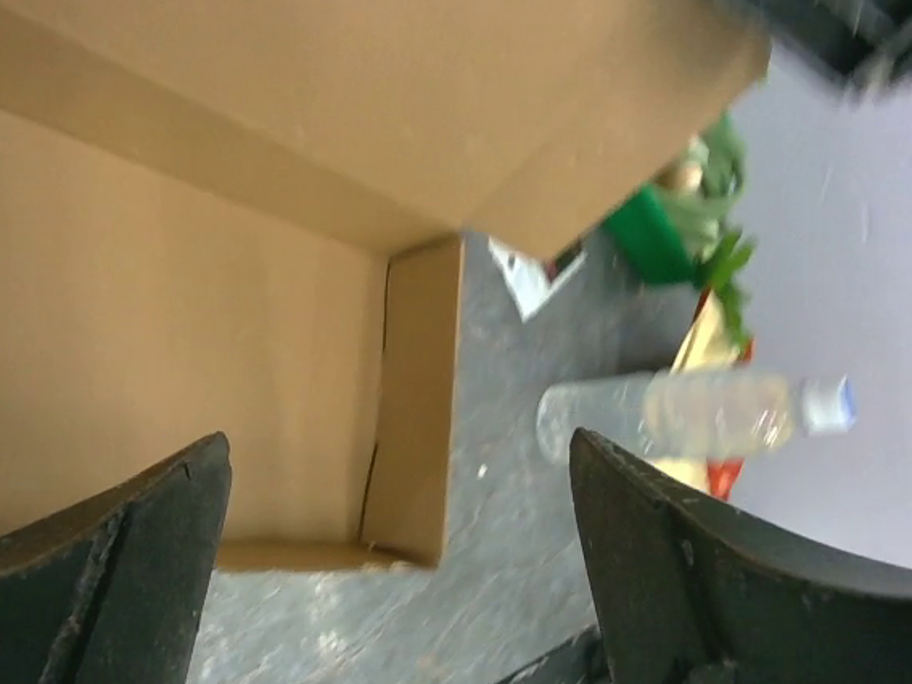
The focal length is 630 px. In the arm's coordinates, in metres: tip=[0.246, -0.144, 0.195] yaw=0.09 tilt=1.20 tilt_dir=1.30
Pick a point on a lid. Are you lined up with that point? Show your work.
Lid: pixel (827, 401)
Where the gripper would land if it went straight down: (121, 463)
Error right in the image ≈ 0.338 m
Error up in the image ≈ 0.038 m
Image right, in the arm's axes = (cos(yaw), sin(yaw)) = (cos(0.09), sin(0.09)) = (0.996, 0.090)
Image up, in the arm's axes = (-sin(yaw), cos(yaw)) = (-0.090, 0.996)
Move = error right × image right + error up × image up = 0.338 × (0.996, 0.090) + 0.038 × (-0.090, 0.996) = (0.333, 0.068) m
Goal = tip + move = (0.246, -0.144) + (0.333, 0.068) = (0.579, -0.076) m
Length of the move = √(0.333² + 0.068²) = 0.340 m
Lined up (within 0.02 m)? 0.340 ≥ 0.02, so no
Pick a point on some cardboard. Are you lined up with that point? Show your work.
Cardboard: pixel (177, 203)
Where the gripper would land if it went straight down: (121, 463)
Error right in the image ≈ 0.016 m
Error up in the image ≈ 0.129 m
Image right, in the arm's axes = (cos(yaw), sin(yaw)) = (cos(0.09), sin(0.09)) = (0.996, 0.090)
Image up, in the arm's axes = (-sin(yaw), cos(yaw)) = (-0.090, 0.996)
Move = error right × image right + error up × image up = 0.016 × (0.996, 0.090) + 0.129 × (-0.090, 0.996) = (0.004, 0.130) m
Goal = tip + move = (0.246, -0.144) + (0.004, 0.130) = (0.250, -0.014) m
Length of the move = √(0.004² + 0.130²) = 0.130 m
Lined up (within 0.02 m)? 0.130 ≥ 0.02, so no
